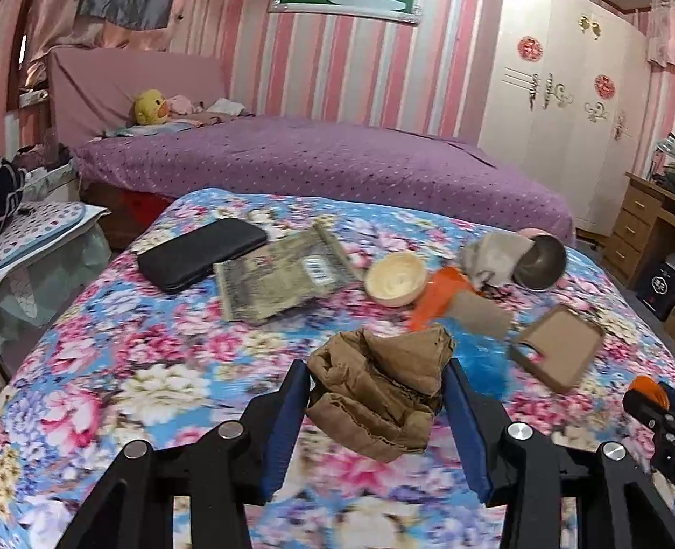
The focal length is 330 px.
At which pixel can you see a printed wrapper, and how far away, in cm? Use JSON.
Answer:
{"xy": [280, 277], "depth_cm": 29.8}

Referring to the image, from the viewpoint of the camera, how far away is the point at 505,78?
187.9 centimetres

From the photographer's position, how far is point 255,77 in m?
2.595

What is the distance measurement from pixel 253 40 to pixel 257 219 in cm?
291.6

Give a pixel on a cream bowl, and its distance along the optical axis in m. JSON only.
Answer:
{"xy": [394, 279], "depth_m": 0.321}

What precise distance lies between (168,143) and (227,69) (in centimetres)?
201.9

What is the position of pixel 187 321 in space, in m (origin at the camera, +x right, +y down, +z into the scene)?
(-0.130, 0.039, 0.265)

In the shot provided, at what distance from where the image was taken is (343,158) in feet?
3.472

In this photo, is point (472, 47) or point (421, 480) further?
point (472, 47)

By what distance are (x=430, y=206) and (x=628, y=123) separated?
253.5cm

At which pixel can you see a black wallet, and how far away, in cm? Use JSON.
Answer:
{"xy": [202, 261], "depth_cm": 32.9}

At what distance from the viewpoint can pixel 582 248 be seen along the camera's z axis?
210.5cm

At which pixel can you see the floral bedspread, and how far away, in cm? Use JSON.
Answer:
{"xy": [121, 374], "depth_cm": 19.8}

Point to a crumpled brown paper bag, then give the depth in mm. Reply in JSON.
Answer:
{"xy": [382, 393], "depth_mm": 106}

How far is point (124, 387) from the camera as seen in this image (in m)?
0.187

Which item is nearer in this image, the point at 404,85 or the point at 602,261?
the point at 602,261

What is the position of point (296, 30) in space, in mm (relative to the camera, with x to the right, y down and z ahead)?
(-427, -2145, 2357)

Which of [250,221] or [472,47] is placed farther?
[472,47]

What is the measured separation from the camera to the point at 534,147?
209.3 centimetres

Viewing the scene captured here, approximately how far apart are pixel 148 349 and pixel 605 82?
10.387 ft

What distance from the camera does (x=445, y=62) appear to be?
237.6 cm

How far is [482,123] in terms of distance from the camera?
2.091 m
